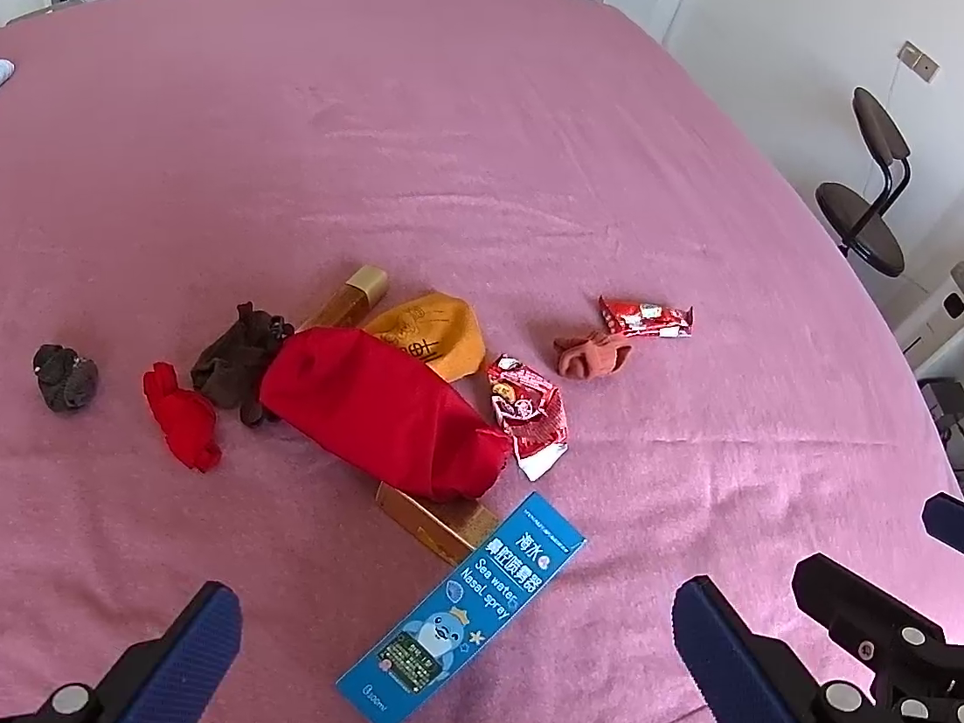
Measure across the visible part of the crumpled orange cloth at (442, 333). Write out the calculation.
Physical size ≈ 9.1 cm
Opposite edges: (397, 305), (485, 360)
Apparent size = sqrt((485 - 397)^2 + (360 - 305)^2) = 104 px
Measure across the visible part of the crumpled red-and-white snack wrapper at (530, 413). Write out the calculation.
Physical size ≈ 9.2 cm
Opposite edges: (502, 356), (552, 456)
Apparent size = sqrt((552 - 502)^2 + (456 - 356)^2) = 112 px
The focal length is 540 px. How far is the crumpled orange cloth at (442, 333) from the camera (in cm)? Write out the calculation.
Depth = focal length * physical size / apparent size = 540 * 9.1 / 104 = 47.2 cm
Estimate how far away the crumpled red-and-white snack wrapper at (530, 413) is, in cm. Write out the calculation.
Depth = focal length * physical size / apparent size = 540 * 9.2 / 112 = 44.4 cm
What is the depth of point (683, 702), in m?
0.36
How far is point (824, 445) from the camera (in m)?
0.52
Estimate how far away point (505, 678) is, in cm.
35.3
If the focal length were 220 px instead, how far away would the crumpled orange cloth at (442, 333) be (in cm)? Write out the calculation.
Depth = focal length * physical size / apparent size = 220 * 9.1 / 104 = 19.2 cm
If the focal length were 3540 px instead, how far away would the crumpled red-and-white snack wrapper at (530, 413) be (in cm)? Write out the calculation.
Depth = focal length * physical size / apparent size = 3540 * 9.2 / 112 = 290.8 cm
